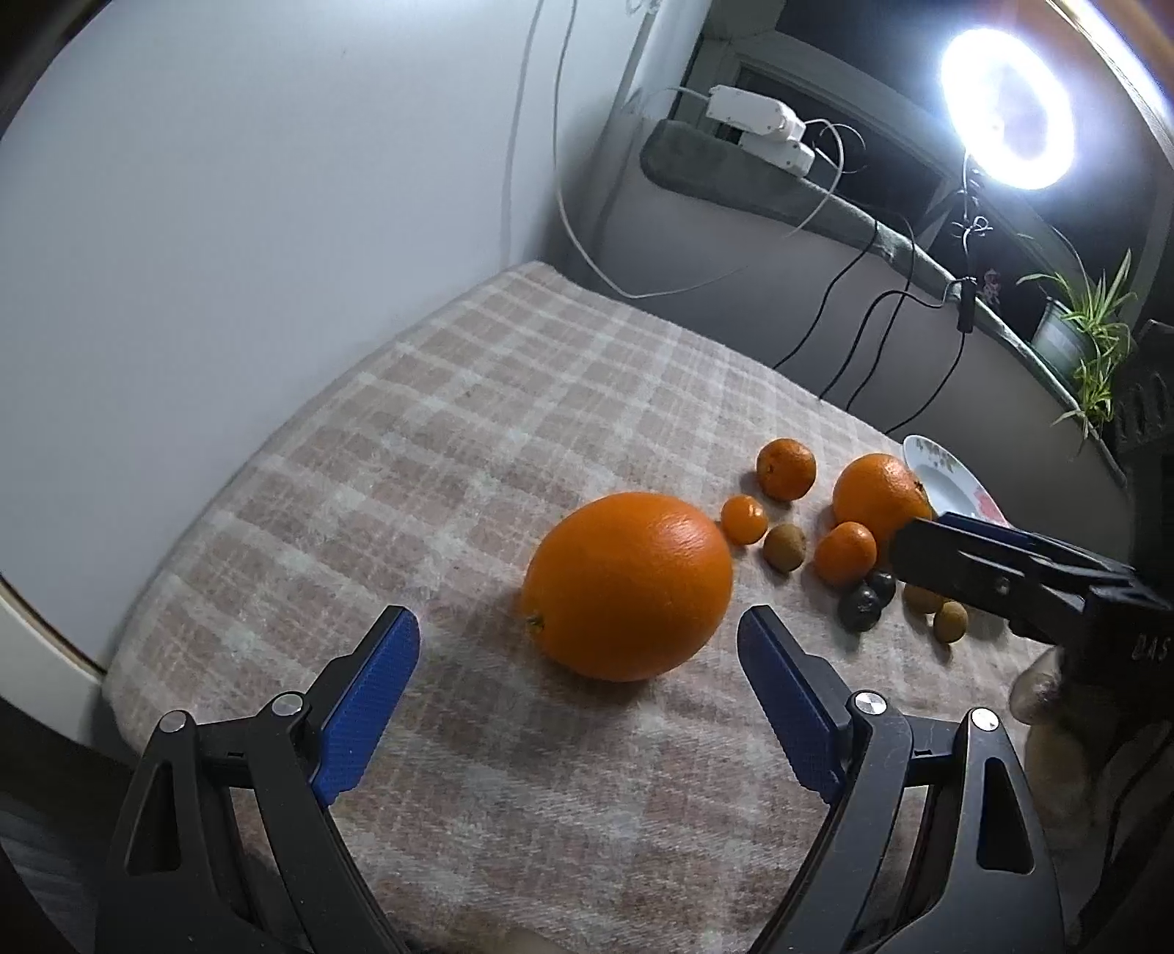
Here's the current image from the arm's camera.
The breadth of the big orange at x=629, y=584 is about 0.063 meters.
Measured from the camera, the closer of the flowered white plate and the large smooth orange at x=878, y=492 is the large smooth orange.
